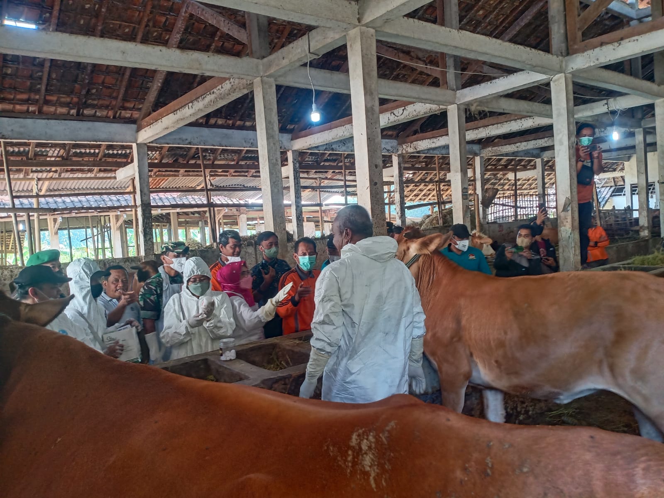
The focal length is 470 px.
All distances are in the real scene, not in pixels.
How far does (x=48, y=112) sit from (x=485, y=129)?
10455 millimetres

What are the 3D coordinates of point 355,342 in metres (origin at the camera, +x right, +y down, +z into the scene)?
(0.14, 0.55, 2.80)

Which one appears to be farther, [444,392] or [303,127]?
[303,127]

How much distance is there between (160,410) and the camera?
1.54 meters

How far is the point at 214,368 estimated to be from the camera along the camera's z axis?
146 inches

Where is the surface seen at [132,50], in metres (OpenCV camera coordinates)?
(-2.46, -2.45, 5.80)

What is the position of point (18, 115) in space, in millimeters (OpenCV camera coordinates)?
(-5808, -2475, 8727)

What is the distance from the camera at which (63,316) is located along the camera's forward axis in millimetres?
3406

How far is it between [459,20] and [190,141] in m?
6.34

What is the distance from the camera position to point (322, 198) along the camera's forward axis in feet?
78.9

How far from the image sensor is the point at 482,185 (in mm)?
16359

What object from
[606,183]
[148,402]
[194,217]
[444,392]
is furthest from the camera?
[606,183]

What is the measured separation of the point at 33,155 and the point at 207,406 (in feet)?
37.6

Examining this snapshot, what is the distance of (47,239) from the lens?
18.9 meters

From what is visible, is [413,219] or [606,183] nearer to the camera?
[413,219]

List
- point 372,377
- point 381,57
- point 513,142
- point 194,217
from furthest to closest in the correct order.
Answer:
1. point 194,217
2. point 513,142
3. point 381,57
4. point 372,377

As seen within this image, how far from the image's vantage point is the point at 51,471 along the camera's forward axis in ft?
4.86

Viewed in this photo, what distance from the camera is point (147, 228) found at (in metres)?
10.7

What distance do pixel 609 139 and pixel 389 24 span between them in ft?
44.0

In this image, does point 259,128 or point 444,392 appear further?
point 259,128

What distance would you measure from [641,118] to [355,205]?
14819mm

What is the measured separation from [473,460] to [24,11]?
334 inches

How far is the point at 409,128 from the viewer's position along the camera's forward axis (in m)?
13.7
